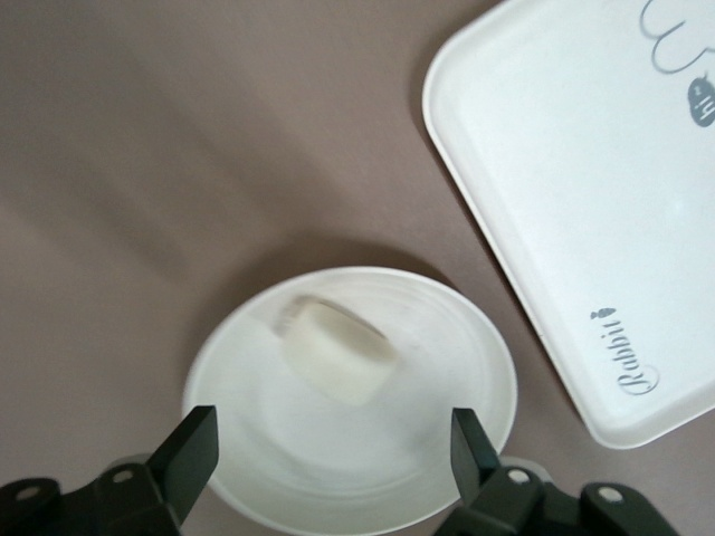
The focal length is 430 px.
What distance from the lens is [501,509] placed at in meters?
0.09

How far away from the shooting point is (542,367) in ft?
0.94

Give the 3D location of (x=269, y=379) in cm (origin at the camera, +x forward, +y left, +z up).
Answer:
(26.6, 5.6, -6.5)

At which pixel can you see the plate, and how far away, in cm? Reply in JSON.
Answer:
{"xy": [447, 381], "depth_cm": 27.8}

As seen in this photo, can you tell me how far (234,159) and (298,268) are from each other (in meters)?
0.07

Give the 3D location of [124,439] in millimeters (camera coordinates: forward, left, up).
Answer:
(276, 152, -107)

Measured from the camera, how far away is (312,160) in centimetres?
22.7

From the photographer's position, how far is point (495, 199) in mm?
240

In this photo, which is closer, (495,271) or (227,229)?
(227,229)

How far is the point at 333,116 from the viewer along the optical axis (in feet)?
0.72

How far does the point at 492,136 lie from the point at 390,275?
0.09 m

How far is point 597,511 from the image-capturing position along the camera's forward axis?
0.305 ft

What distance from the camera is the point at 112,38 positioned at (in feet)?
0.65

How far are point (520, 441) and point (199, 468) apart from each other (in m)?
0.25

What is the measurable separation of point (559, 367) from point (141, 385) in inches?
10.37

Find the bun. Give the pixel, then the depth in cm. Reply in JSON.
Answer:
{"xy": [335, 352], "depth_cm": 25.7}

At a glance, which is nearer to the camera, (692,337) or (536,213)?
(536,213)

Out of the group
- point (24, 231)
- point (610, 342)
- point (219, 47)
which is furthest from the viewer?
point (610, 342)

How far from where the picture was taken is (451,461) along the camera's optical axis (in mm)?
149
